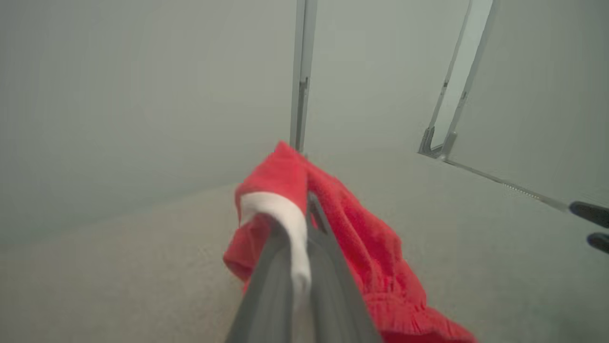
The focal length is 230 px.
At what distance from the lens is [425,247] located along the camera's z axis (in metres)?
0.333

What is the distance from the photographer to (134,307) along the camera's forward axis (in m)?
0.218

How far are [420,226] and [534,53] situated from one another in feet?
3.405

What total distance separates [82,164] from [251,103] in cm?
38.6

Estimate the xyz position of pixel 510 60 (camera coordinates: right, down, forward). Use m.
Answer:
(0.852, -0.502, 0.926)

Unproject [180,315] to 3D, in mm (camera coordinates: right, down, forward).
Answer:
(-117, 125, 215)

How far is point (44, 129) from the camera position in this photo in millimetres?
385

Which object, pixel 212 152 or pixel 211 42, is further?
pixel 212 152

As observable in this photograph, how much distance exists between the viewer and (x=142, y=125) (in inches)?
18.98

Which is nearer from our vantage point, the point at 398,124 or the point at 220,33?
the point at 220,33

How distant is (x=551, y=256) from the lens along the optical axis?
1.164ft

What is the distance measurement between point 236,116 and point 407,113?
0.835 meters

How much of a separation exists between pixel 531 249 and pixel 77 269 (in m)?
0.639

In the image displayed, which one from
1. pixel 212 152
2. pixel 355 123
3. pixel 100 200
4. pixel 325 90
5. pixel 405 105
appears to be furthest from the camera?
pixel 405 105

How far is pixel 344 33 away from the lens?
2.355 feet

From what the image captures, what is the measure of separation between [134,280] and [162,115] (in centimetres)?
37.4

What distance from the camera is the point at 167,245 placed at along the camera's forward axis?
1.012 feet

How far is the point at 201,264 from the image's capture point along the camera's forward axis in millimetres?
278

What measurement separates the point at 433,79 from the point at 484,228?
99.6cm

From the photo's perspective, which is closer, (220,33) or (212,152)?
(220,33)

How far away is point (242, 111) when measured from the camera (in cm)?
61.3

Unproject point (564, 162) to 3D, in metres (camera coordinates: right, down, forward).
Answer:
(1.020, -0.078, 0.868)

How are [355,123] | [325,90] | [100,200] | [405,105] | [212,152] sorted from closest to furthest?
[100,200] < [212,152] < [325,90] < [355,123] < [405,105]
